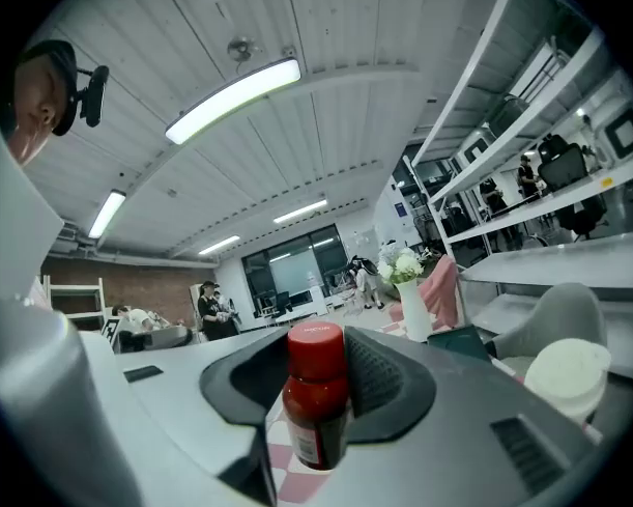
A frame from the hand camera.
Can you tell how far the spot at pixel (x=196, y=230) is from the camera, in feet?
Answer: about 10.7 feet
Can you tell how far the spot at pixel (x=234, y=285) is from the camera, in feet?
Answer: about 17.1 feet
Can you tell how far the spot at pixel (x=356, y=176) is from the camera, in feet?
Answer: about 9.8 feet
Can you tell how far the spot at pixel (x=378, y=170) is from the camera, in feet?
Answer: about 9.7 feet
Can you tell how far the spot at pixel (x=331, y=259) is from the camera, in feet?
Answer: about 16.8 feet
Can you tell how far the spot at pixel (x=294, y=230) is from the camera, in feet?
Answer: about 17.3 feet
Give me the depth of the spot at pixel (x=424, y=166). Give it in feet.
Answer: about 16.7 feet
